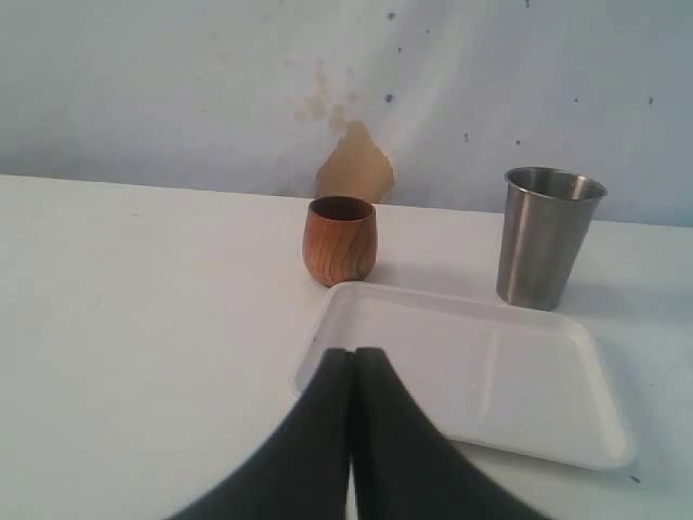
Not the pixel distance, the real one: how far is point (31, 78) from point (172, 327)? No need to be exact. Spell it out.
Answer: five hundred four millimetres
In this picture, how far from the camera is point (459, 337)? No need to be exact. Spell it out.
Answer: four hundred fifty-seven millimetres
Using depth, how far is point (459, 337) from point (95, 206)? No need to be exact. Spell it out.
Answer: four hundred eighty-six millimetres
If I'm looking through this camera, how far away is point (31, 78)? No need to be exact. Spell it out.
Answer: seven hundred forty-seven millimetres
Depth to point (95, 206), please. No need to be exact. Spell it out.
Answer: six hundred eighty millimetres
